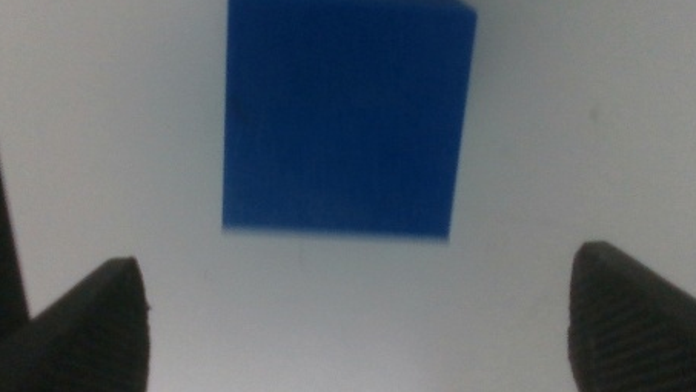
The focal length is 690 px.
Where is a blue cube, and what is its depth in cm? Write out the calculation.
Pixel: (349, 45)
Endpoints: (226, 97), (462, 107)
Size in pixels = √((462 - 226)² + (107 - 97)²) = 236 px
True size ≈ 4.8 cm
Distance from the camera = focal length · true size / size in pixels = 690 · 4.8 / 236 = 14.0 cm
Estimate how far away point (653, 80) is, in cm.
19.2
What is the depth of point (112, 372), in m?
0.103
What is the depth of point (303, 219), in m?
0.145
